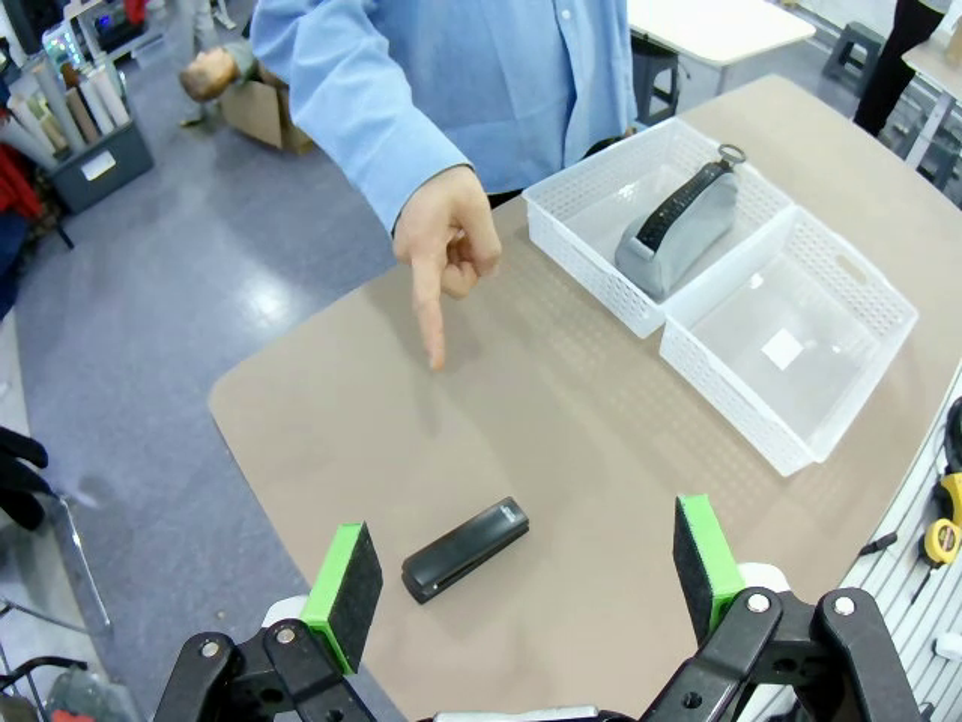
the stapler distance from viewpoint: 0.433 m
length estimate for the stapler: 0.117 m
